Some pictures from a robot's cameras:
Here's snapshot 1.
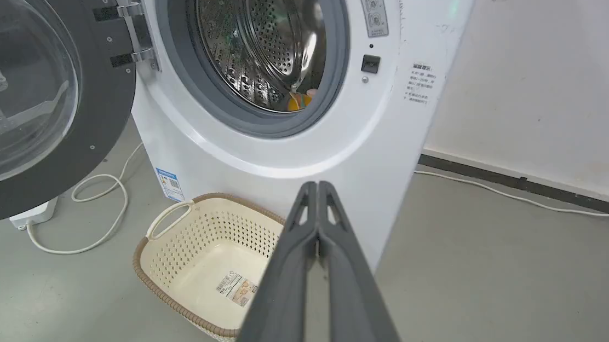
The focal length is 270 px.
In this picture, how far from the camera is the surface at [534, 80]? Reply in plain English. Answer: 70.1 centimeters or so.
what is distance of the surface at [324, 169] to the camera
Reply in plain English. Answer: 47.5 centimeters, roughly.
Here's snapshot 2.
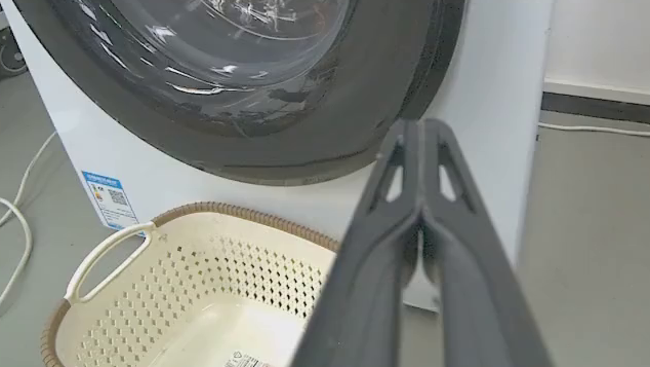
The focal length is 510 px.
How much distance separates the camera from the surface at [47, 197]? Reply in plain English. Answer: It's about 97.1 centimeters away.
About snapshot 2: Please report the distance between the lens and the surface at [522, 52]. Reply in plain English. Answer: Somewhere near 37.4 centimeters.
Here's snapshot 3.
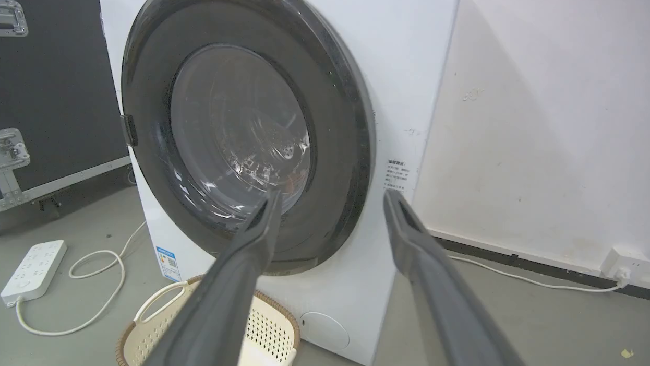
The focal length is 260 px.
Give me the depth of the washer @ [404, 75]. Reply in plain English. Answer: Maybe 30.7 centimeters.
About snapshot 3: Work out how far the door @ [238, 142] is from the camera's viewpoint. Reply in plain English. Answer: 49.1 centimeters from the camera.
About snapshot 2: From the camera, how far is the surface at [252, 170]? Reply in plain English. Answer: Roughly 53.9 centimeters from the viewpoint.
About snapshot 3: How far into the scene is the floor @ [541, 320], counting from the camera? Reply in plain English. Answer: I'd estimate 69.3 centimeters.
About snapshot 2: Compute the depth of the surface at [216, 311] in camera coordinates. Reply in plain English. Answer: The surface at [216, 311] sits about 72.7 centimeters away.
